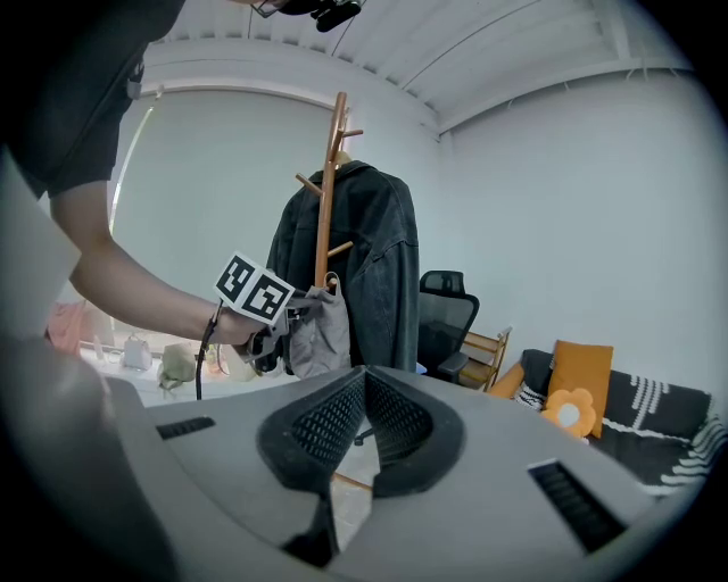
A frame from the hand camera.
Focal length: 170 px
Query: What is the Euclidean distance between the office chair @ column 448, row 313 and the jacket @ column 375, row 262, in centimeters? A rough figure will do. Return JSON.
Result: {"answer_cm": 94}
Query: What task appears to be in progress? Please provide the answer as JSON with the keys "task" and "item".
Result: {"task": "handling an item at a coat rack, either hanging it up or taking it down", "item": "grey fabric bag"}
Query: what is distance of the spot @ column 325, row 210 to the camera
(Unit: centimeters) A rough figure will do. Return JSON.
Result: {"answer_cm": 45}
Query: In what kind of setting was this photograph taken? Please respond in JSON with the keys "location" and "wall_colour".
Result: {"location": "indoor room", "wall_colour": "white"}
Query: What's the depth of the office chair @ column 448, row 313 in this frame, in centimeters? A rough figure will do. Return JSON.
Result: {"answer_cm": 111}
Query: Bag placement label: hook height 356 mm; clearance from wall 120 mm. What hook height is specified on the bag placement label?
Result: The specified hook height is 356 mm.
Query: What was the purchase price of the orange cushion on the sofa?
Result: The price of the orange cushion cannot be determined from the photograph.
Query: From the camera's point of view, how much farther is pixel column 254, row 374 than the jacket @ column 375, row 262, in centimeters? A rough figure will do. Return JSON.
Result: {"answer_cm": 59}
